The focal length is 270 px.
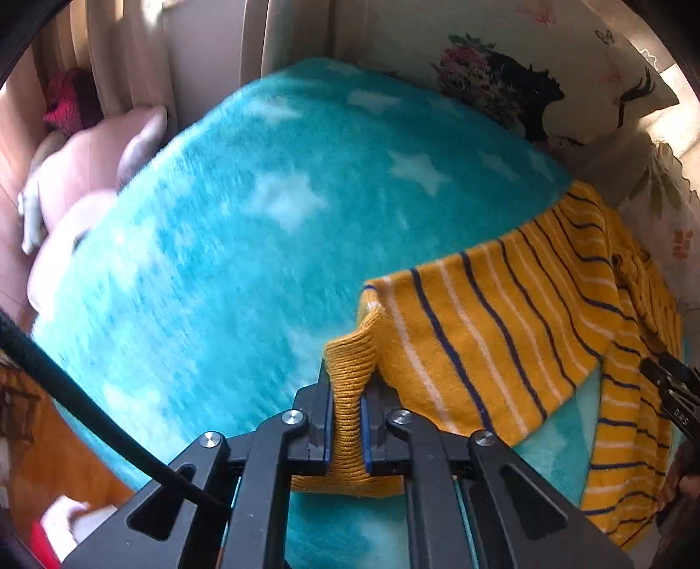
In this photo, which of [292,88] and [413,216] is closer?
[413,216]

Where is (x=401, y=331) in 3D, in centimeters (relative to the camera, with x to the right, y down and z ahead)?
(2.9, 2.0, 13.9)

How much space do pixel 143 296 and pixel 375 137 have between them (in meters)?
0.22

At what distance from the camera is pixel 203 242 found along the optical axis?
0.473ft

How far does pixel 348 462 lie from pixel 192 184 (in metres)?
0.19

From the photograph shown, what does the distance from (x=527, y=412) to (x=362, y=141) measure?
240 mm

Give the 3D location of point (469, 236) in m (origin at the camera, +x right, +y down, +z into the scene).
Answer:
(0.092, -0.043, 0.182)

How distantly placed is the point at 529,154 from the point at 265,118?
0.32 meters

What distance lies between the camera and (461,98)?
0.26 metres

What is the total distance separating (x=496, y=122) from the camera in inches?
10.68

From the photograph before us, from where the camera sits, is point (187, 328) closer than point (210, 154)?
Yes

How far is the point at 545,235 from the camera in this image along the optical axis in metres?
0.20

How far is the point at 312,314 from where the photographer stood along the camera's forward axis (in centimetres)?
14.0

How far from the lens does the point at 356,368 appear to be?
0.328 ft

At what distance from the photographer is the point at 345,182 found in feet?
0.59

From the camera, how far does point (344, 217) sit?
0.17 meters

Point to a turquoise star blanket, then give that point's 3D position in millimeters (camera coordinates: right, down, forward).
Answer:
(262, 228), at (-51, -40, 155)

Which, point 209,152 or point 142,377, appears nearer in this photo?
point 142,377

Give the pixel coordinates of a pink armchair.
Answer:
(83, 174)
